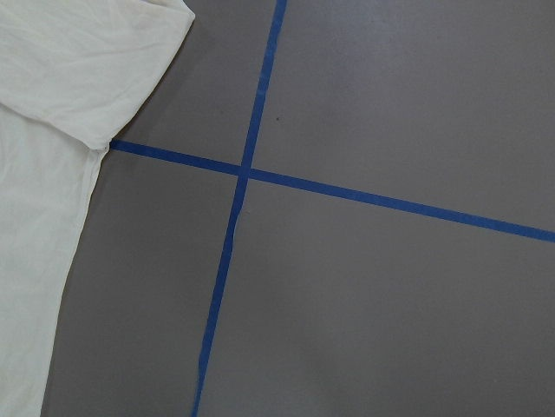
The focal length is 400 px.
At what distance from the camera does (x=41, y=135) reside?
0.388 meters

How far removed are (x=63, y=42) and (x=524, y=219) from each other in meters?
0.478

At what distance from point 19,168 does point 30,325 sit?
15.4 cm

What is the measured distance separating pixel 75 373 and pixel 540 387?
463 millimetres

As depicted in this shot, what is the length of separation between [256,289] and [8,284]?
0.244 m

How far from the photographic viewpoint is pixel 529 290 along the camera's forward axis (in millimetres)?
394

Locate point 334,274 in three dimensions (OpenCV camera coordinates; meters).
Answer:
(0.055, 0.066, 0.394)

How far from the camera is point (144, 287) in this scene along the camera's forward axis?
39.5 centimetres

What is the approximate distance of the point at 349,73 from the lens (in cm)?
38.8

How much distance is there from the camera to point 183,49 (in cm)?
38.8

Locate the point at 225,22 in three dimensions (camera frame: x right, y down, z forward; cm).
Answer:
(-5.1, -17.8, 38.7)

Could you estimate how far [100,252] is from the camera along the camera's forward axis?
1.295 ft

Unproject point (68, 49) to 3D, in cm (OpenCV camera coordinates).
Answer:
(-20.1, -15.1, 38.4)

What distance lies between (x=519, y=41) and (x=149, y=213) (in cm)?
39.6

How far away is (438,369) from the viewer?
0.397m

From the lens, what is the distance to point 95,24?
1.257ft

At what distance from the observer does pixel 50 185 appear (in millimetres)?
390

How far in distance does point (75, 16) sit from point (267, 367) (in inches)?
15.29
